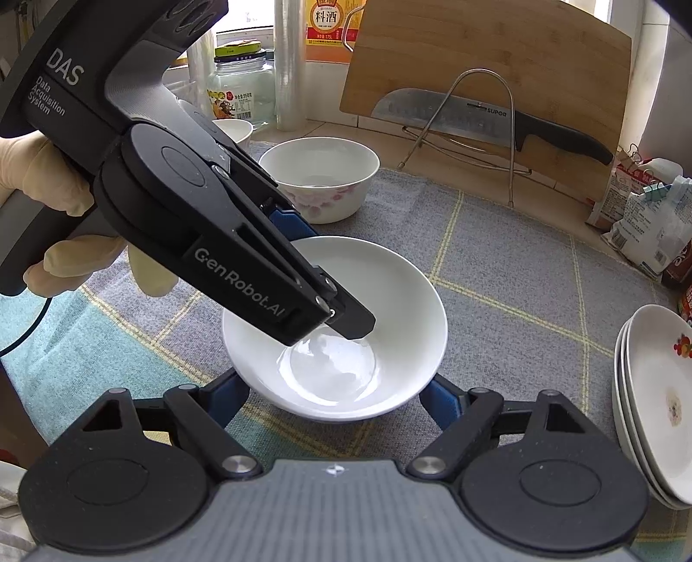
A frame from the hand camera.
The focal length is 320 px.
Identify the one closer to the camera: pixel column 183, row 96 or pixel column 581, row 156.
Answer:
pixel column 581, row 156
Pixel column 124, row 327 and pixel column 466, row 144: which of them is farther from the lens?
Answer:
pixel column 466, row 144
what is the distance from camera to pixel column 120, row 329 minus the distance to pixel column 351, row 528
(Unit: mm) Number only.
Answer:
163
How long would a straight line from pixel column 351, row 528 to pixel column 466, row 144 be in mm? Number only.
Answer:
384
In three-dimensional space, how far apart are pixel column 460, row 129 and pixel column 120, row 329 in mm? Number only.
Answer:
388
what is distance of pixel column 460, row 129 to the camera
(Unit: mm) Number only.
Answer:
312
If you measured straight from pixel column 581, row 156 to pixel column 124, row 327 with a ruler, what would you get in mm? Number only.
Answer:
474
